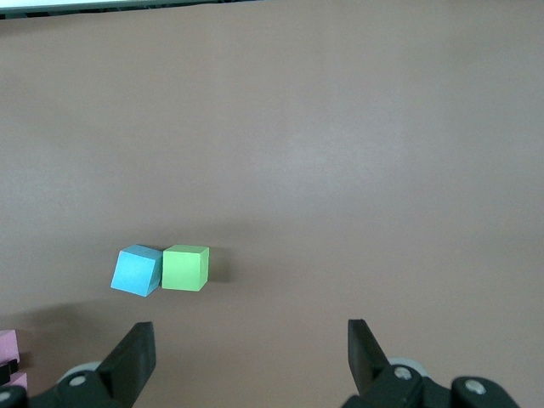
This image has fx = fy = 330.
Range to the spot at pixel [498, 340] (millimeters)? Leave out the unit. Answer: 582
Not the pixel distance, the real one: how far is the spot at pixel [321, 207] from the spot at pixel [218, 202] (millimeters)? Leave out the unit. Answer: 180
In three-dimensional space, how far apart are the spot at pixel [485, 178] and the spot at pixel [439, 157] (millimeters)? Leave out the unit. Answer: 89
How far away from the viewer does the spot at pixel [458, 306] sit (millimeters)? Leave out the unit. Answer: 580
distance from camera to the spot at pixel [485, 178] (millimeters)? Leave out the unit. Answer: 569
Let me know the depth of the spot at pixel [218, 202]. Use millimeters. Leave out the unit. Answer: 570
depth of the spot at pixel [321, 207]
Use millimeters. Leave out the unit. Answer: 571
